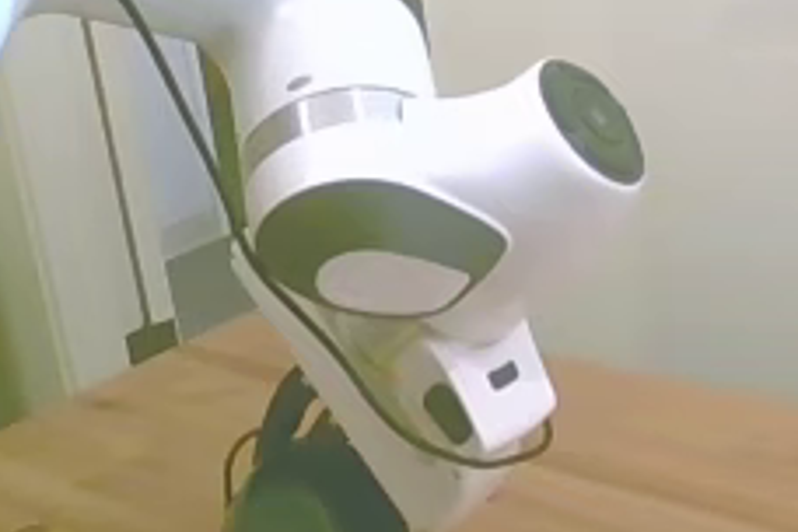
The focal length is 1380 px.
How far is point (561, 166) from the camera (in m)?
0.597
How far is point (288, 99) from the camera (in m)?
0.596
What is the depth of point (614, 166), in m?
0.606
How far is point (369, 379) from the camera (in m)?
0.734
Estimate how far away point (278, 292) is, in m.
0.763
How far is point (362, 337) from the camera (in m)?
0.691
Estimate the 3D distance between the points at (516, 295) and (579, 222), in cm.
5.7
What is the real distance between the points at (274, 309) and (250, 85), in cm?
19.2
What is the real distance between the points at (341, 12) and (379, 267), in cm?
11.9
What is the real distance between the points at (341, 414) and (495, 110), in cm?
23.8
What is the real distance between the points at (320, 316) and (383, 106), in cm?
19.5
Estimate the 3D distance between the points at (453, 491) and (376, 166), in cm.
21.6
